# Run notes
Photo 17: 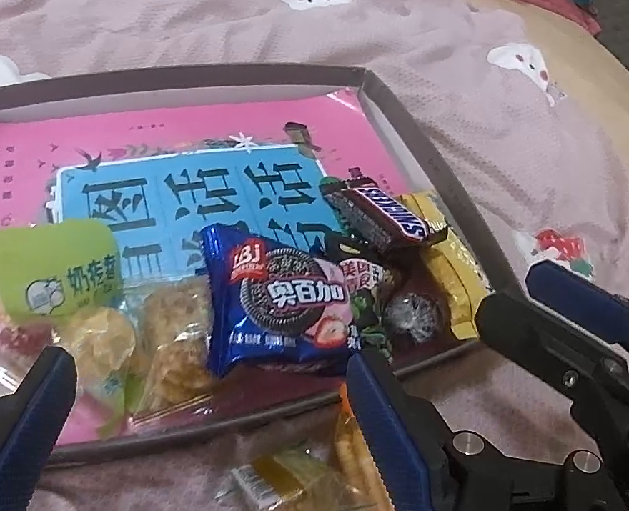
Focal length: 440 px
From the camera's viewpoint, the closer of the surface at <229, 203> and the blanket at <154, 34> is the surface at <229, 203>.
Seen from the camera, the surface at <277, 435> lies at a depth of one hundred eighty-four millimetres.
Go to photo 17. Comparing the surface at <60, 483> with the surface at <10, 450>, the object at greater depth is the surface at <60, 483>.
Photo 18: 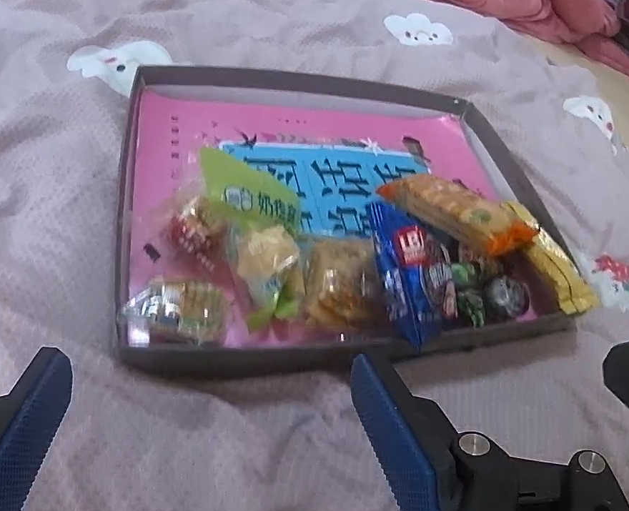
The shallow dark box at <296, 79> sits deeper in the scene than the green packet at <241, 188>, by one hundred twenty millimetres.
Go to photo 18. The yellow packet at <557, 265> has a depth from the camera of two hundred seventy-one millimetres.
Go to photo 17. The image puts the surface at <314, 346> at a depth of one hundred sixty millimetres.
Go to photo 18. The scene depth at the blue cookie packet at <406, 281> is one hundred ninety-eight millimetres.
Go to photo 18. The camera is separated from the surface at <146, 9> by three hundred seventy-seven millimetres.
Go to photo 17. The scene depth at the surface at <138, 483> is one hundred fifty-three millimetres.
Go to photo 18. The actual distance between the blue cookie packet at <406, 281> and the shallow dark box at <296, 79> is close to two hundred ten millimetres.
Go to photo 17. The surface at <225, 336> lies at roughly one hundred forty-five millimetres from the camera.
